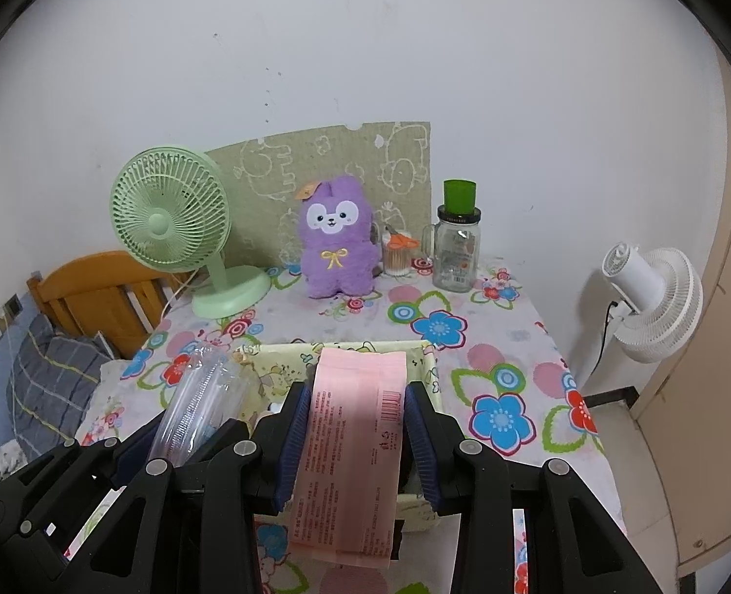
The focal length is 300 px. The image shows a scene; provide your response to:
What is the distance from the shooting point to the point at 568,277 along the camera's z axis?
2.098 feet

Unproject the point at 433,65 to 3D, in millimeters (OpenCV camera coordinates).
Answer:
(126, -423, 415)

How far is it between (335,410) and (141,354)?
515 millimetres

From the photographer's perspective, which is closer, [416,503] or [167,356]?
[416,503]

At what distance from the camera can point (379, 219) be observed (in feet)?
1.947

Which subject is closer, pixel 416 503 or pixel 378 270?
pixel 416 503

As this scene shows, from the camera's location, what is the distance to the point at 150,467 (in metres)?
0.057

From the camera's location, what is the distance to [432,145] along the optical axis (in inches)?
19.92

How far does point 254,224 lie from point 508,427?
1.936ft

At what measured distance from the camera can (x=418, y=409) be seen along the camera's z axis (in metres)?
0.097

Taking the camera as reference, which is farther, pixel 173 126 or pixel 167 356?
pixel 173 126

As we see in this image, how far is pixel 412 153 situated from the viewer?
51.7 centimetres

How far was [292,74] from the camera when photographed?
43.1 cm

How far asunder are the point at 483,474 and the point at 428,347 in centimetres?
20.5

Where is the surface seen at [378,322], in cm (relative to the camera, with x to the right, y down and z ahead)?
(2.1, 3.9, 46.0)

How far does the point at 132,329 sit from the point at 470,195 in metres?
0.989

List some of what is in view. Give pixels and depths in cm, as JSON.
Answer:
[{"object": "fabric basket", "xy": [427, 366], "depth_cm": 25.1}, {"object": "pink pack", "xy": [355, 449], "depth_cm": 10.4}]

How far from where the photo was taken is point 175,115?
1.479ft
